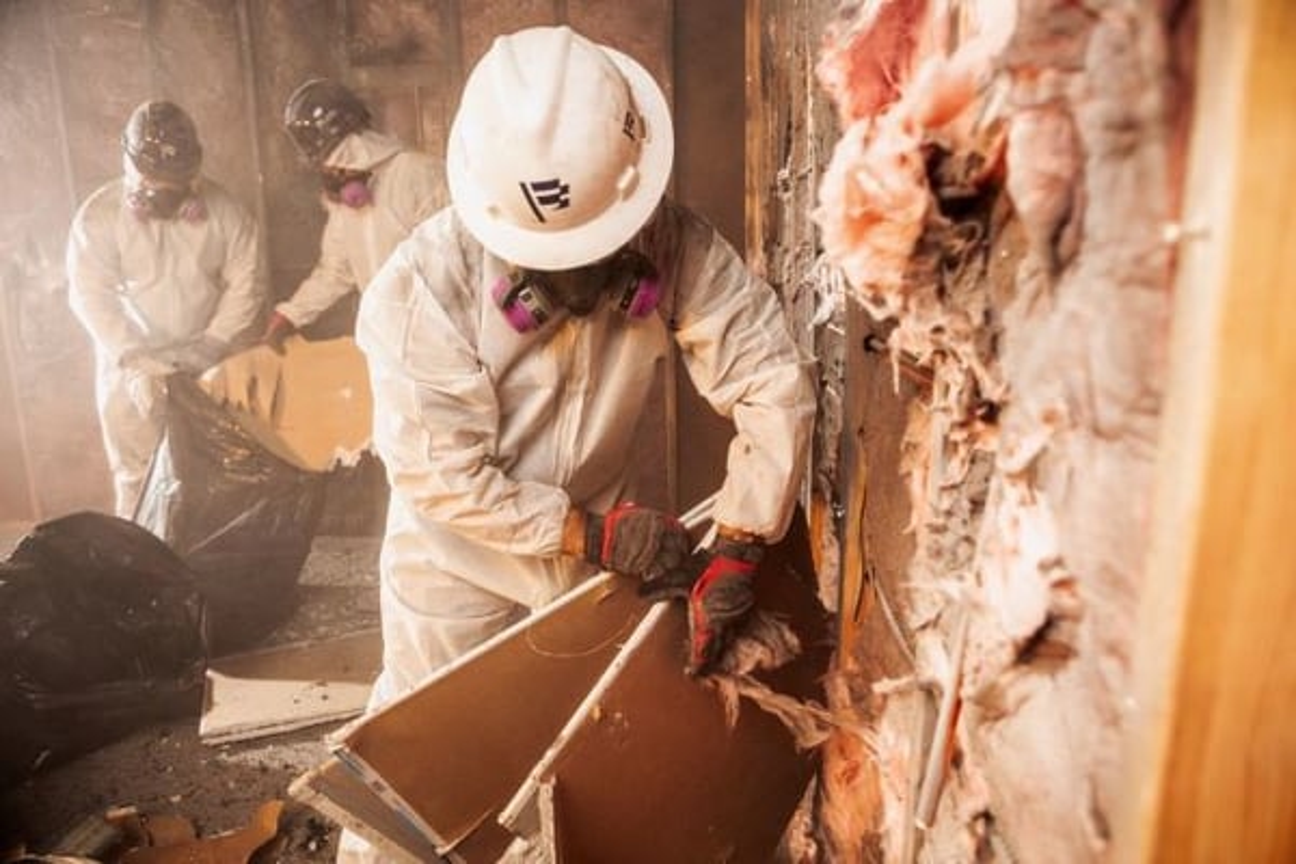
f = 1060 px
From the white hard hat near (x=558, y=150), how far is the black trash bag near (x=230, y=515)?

The distance is about 1.64 m.

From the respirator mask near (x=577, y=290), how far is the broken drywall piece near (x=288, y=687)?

The distance is about 1.39 m.

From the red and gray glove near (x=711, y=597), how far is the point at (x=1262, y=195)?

The distance is about 0.79 m.

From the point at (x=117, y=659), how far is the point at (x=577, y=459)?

The distance is about 1.27 m.

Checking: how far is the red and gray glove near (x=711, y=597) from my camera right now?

Roughly 1.28 m from the viewpoint.

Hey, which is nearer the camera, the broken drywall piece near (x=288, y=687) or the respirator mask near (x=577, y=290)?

The respirator mask, it seems.

